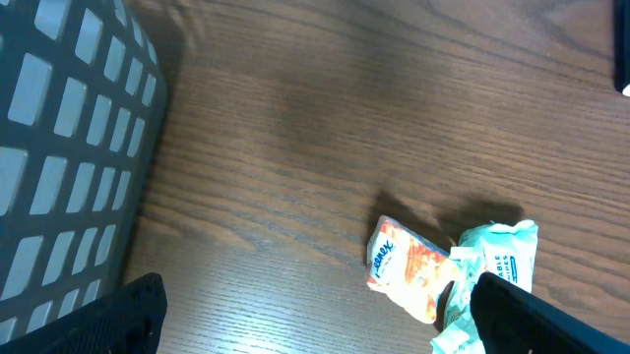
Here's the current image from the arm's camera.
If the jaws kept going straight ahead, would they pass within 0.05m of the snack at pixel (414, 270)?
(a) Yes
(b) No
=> b
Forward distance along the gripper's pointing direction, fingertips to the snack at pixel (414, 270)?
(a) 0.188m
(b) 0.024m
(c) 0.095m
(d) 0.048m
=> c
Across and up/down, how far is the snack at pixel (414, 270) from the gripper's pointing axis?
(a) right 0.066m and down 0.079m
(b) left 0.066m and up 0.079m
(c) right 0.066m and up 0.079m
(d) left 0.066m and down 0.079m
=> a
